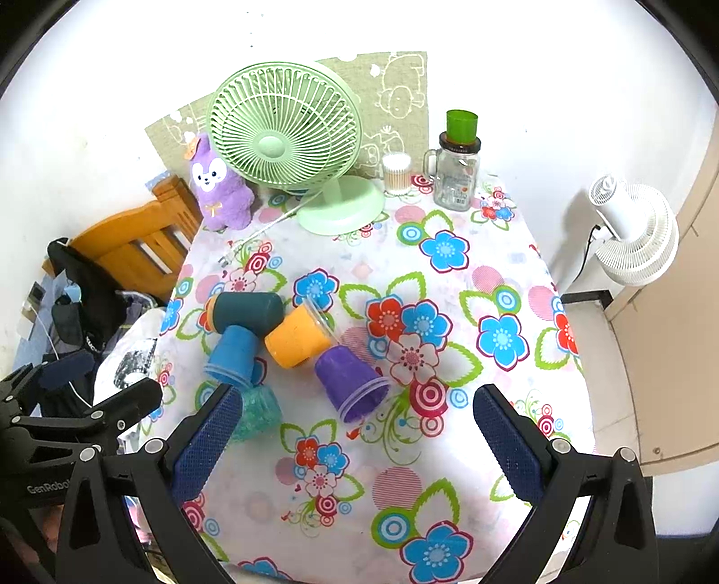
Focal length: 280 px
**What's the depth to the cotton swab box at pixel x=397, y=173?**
48 centimetres.

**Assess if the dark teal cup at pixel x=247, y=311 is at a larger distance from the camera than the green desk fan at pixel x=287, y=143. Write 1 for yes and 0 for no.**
1

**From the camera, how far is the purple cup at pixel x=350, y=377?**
29 centimetres.

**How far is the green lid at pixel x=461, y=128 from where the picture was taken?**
34 centimetres.

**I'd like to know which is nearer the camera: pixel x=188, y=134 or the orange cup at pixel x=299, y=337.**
The orange cup at pixel x=299, y=337.

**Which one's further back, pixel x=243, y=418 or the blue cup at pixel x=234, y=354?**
The blue cup at pixel x=234, y=354.

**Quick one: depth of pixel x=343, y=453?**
30 centimetres.

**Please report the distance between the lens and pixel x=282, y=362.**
34 centimetres.

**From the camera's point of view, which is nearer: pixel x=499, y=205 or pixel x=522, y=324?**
Pixel x=522, y=324.

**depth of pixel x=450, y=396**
32 centimetres.

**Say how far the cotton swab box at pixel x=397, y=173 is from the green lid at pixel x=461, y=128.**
16 centimetres.

